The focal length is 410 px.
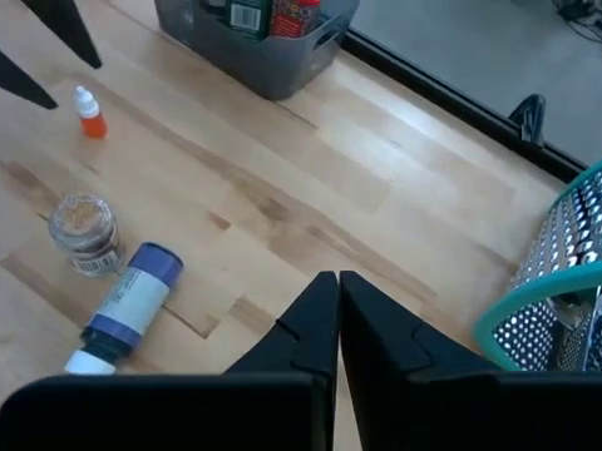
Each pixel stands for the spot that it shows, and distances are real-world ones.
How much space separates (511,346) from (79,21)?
423mm

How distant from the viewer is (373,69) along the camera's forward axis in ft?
1.58

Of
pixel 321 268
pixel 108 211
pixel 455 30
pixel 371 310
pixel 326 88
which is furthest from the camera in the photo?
pixel 455 30

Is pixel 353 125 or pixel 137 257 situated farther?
pixel 353 125

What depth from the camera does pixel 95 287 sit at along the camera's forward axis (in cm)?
30.2

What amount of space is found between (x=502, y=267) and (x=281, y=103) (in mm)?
271

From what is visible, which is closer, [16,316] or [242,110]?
[16,316]

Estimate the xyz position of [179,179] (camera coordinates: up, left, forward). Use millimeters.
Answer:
(40, 106, 360)

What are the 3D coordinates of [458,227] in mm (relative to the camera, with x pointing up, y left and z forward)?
(-2, -152, 390)

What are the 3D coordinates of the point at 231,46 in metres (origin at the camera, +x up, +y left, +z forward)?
(0.174, 0.067, 0.396)

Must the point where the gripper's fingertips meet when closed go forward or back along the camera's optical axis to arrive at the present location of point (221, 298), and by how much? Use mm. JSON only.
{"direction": "forward", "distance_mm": 206}

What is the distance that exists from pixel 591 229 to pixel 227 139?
12.01 inches

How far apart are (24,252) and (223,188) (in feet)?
0.52

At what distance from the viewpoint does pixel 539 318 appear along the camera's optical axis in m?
0.33

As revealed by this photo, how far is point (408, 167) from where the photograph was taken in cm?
41.5

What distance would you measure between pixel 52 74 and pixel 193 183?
0.18 meters

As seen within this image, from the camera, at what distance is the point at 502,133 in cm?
45.1

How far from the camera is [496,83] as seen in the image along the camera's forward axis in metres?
1.95

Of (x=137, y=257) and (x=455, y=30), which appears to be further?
(x=455, y=30)

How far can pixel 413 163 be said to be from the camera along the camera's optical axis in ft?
1.37

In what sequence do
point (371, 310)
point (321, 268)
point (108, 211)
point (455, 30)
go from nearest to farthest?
1. point (371, 310)
2. point (108, 211)
3. point (321, 268)
4. point (455, 30)

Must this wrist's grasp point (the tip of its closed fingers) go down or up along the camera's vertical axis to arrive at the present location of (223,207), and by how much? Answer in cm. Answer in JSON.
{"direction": "up", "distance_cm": 3.4}

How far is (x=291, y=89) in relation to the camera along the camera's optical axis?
41.8 cm

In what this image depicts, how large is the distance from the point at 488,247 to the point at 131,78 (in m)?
0.39

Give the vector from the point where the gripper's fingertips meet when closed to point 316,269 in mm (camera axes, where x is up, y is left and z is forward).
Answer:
(-19, -1, 233)

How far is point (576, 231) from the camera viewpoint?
28.7cm

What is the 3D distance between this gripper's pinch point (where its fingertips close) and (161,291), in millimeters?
207
